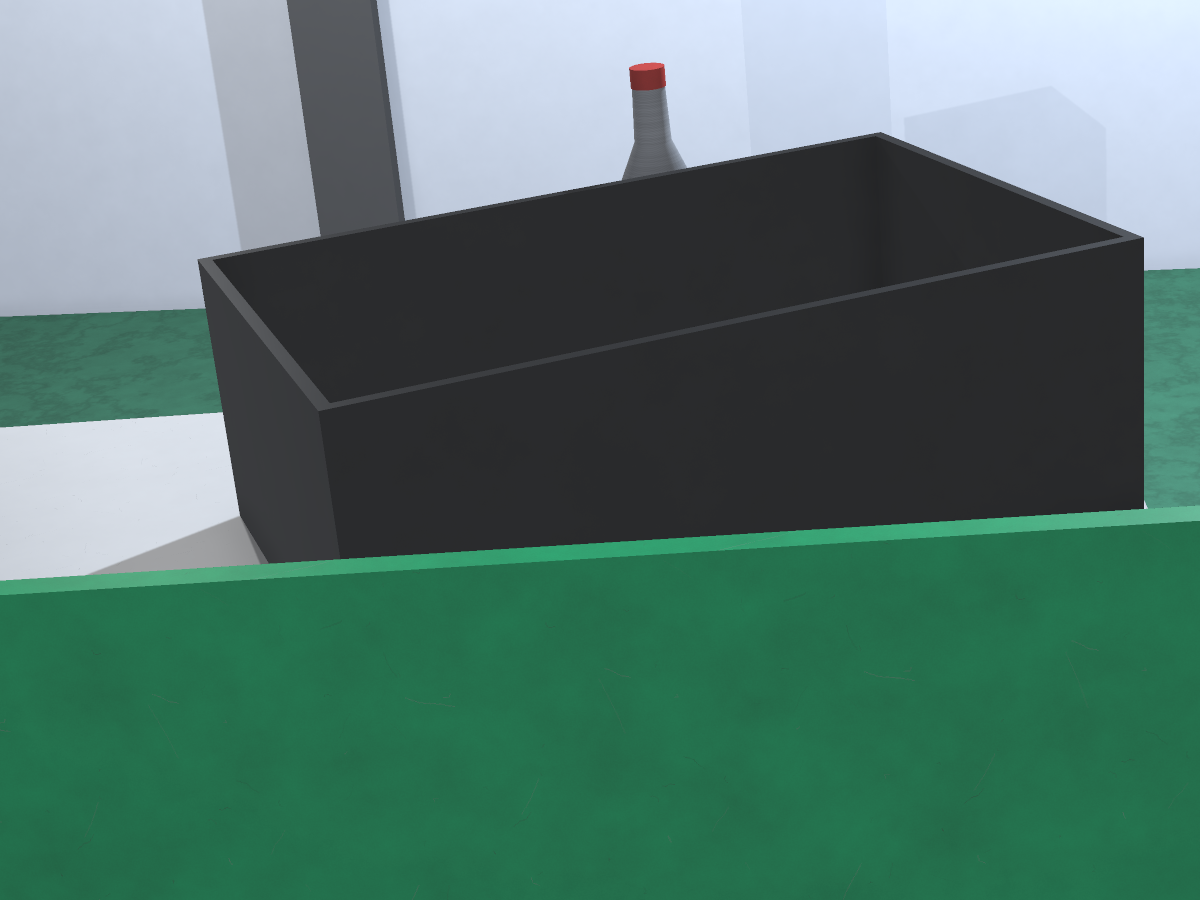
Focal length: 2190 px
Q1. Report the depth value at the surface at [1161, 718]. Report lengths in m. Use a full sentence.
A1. Looking through the camera, the surface at [1161, 718] is about 1.2 metres away.

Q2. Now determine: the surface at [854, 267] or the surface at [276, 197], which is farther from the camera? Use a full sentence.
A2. Of the pair the surface at [854, 267] and the surface at [276, 197], the one farther out is the surface at [276, 197].

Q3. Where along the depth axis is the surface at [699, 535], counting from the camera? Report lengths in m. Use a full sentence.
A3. The camera is separated from the surface at [699, 535] by 1.5 metres.

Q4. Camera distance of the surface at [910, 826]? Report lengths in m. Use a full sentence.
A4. The z-distance from the camera to the surface at [910, 826] is 1.2 metres.

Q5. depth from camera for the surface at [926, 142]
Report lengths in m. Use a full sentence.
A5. Relative to the camera, the surface at [926, 142] sits at a depth of 4.1 metres.

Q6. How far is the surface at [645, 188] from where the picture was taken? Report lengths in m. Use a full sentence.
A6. The distance from the camera to the surface at [645, 188] is 1.8 metres.

